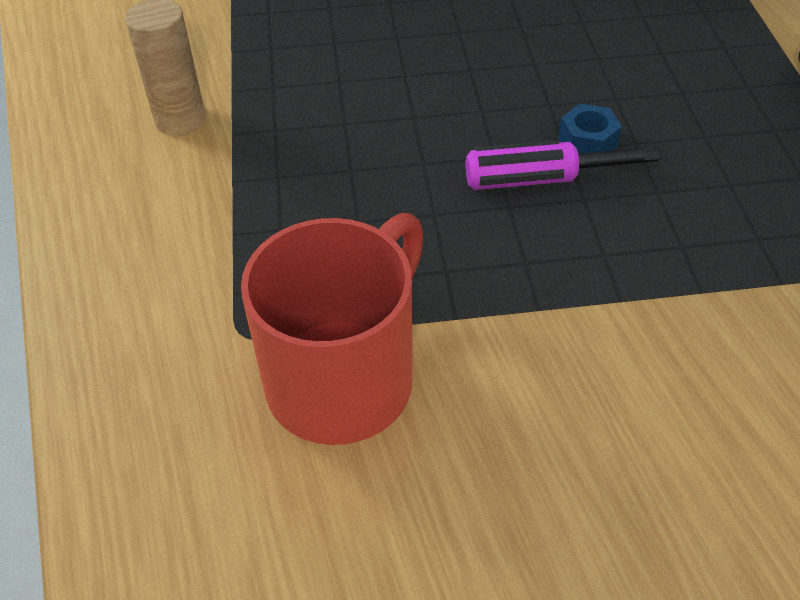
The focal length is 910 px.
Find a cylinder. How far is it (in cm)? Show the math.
Position in the image: (166, 66)
Edge pixels: (140, 73), (192, 60)
Size in the image = √((192 - 140)² + (73 - 60)²) = 54 px
Real size ≈ 3.2 cm
Depth = focal length × real size / size in the image = 910 × 3.2 / 54 = 53.9 cm
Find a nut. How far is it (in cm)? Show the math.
Position in the image: (590, 129)
Edge pixels: (560, 125), (619, 134)
Size in the image = √((619 - 560)² + (134 - 125)²) = 60 px
Real size ≈ 3.6 cm
Depth = focal length × real size / size in the image = 910 × 3.6 / 60 = 54.6 cm
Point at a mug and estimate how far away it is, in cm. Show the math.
Position in the image: (331, 303)
Edge pixels: (332, 218), (332, 444)
Size in the image = 444 - 218 = 226 px
Real size ≈ 10.7 cm
Depth = focal length × real size / size in the image = 910 × 10.7 / 226 = 43.1 cm
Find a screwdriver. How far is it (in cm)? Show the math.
Position in the image: (541, 164)
Edge pixels: (466, 171), (660, 153)
Size in the image = √((660 - 466)² + (171 - 153)²) = 195 px
Real size ≈ 11.8 cm
Depth = focal length × real size / size in the image = 910 × 11.8 / 195 = 55.1 cm
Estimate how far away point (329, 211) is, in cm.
53.5
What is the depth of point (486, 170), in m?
0.526
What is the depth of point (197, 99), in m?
0.573
